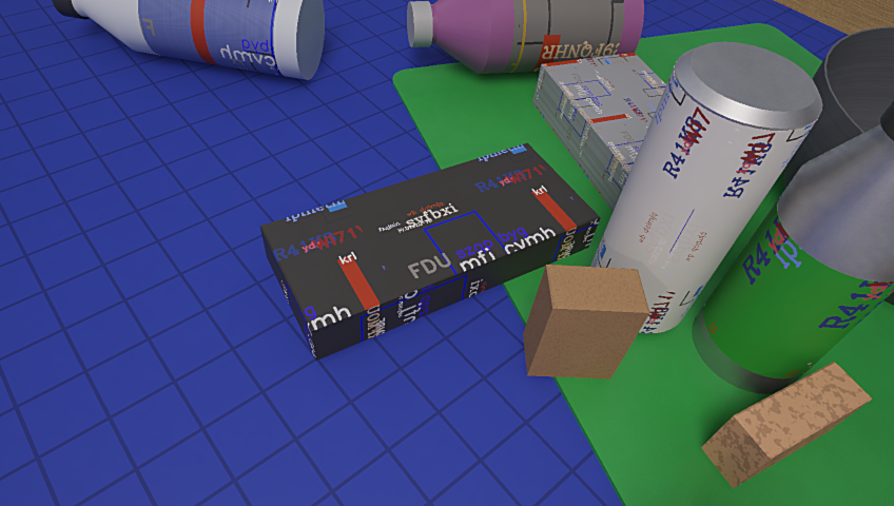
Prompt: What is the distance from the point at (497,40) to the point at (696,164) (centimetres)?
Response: 21.8

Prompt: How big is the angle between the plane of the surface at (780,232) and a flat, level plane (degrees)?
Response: 89

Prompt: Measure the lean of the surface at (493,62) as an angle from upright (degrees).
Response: 22

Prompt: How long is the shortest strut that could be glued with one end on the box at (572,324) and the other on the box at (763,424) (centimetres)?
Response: 4.7

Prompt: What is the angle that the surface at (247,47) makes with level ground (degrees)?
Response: 89

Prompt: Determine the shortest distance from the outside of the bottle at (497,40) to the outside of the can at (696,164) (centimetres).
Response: 16.3

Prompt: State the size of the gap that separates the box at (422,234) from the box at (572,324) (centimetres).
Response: 3.1

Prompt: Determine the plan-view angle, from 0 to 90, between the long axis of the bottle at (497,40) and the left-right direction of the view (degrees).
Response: 12

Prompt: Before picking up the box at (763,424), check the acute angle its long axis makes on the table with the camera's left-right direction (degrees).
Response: 27

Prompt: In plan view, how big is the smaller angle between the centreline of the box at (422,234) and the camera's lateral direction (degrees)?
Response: 30

